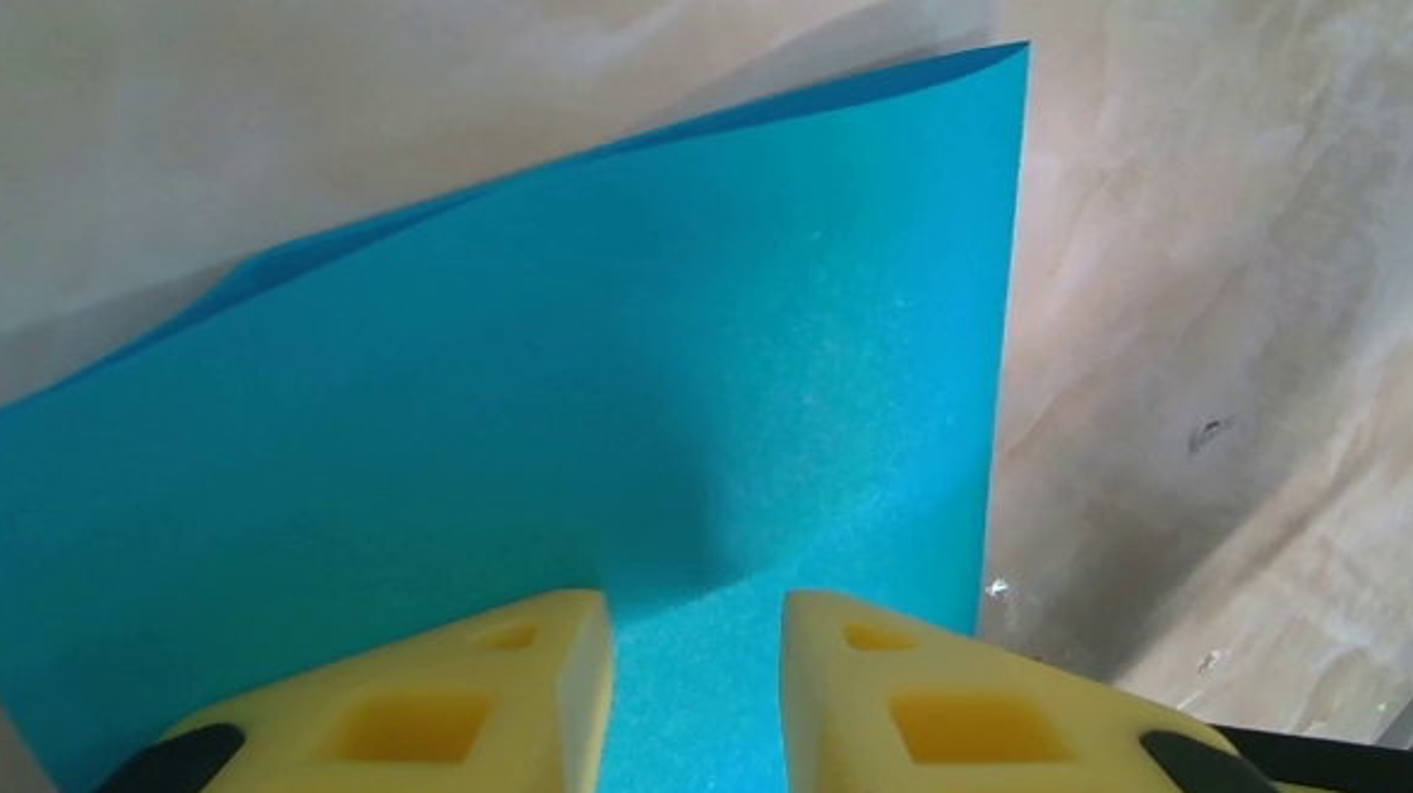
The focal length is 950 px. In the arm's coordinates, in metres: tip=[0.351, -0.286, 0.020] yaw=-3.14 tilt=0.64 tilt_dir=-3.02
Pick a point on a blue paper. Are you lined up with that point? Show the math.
Blue paper: at (674, 368)
Spot straight below the gripper: (671, 614)
Gap right in the image ≈ -0.001 m
Gap up in the image ≈ 0.028 m
Image right, in the arm's axes = (cos(yaw), sin(yaw)) = (cos(-3.14), sin(-3.14)) = (-1.000, -0.002)
Image up, in the arm's axes = (-sin(yaw), cos(yaw)) = (0.002, -1.000)
Move = gap right × image right + gap up × image up = -0.001 × (-1.000, -0.002) + 0.028 × (0.002, -1.000) = (0.001, -0.028) m
New position = tip + move = (0.351, -0.286) + (0.001, -0.028) = (0.352, -0.314) m
Distance to move = √(0.001² + (-0.028)²) = 0.028 m
Lined up (within 0.02 m)? 0.028 ≥ 0.02, so no
